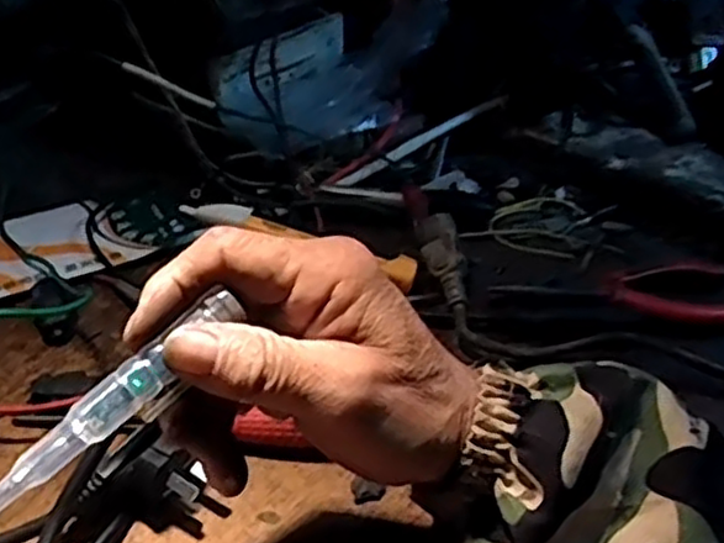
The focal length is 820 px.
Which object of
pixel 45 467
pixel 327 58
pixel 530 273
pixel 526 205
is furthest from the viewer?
pixel 327 58

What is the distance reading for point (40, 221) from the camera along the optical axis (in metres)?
0.547

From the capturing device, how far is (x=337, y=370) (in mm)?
265

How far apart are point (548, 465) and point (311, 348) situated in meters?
0.090

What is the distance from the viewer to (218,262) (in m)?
0.275

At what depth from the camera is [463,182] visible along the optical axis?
0.580 meters

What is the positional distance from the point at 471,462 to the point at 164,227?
314 mm

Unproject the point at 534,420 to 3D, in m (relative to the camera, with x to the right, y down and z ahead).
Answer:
(0.060, 0.053, 0.288)

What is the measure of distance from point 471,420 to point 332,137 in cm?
34.3

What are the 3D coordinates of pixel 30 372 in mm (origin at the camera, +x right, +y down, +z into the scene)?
(-181, 55, 440)

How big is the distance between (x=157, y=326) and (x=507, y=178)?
0.364 metres

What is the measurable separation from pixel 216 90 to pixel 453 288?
0.283m

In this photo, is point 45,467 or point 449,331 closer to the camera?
point 45,467

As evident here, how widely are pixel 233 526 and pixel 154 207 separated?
10.36 inches

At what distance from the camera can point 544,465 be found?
0.910ft

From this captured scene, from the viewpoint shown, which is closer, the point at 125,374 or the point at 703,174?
the point at 125,374

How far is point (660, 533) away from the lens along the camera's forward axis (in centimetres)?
28.4

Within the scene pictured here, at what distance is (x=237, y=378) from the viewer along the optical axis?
26.5cm

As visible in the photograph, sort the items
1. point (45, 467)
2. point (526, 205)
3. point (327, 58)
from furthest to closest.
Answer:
point (327, 58)
point (526, 205)
point (45, 467)

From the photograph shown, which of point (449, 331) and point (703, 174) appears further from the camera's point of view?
point (703, 174)

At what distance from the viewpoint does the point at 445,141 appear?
0.607 metres

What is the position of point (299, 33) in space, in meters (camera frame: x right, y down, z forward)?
(-0.053, -0.192, 0.695)

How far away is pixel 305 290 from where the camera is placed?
0.908 ft
